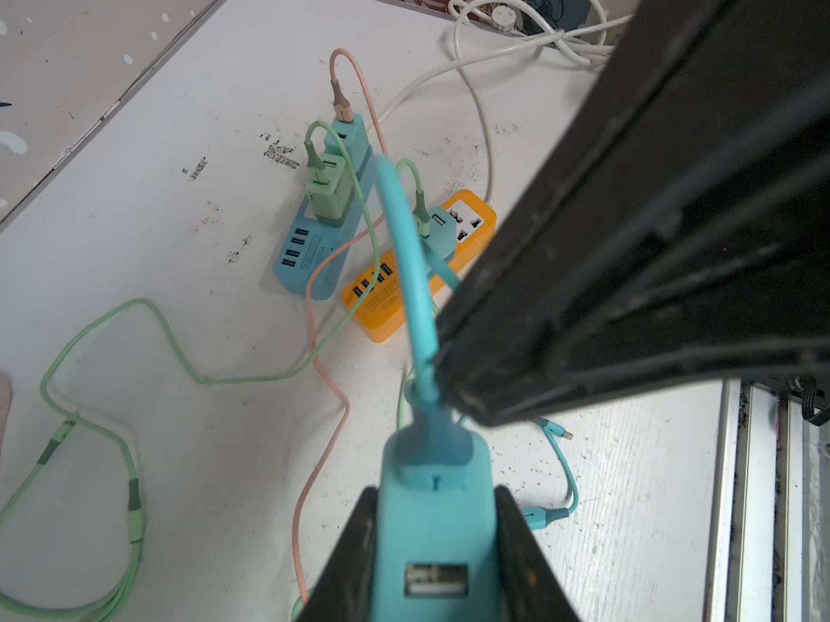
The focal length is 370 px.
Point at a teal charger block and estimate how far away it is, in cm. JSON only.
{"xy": [434, 585], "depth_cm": 7.1}
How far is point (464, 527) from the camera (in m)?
0.076
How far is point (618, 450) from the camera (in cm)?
29.9
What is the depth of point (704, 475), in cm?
29.2
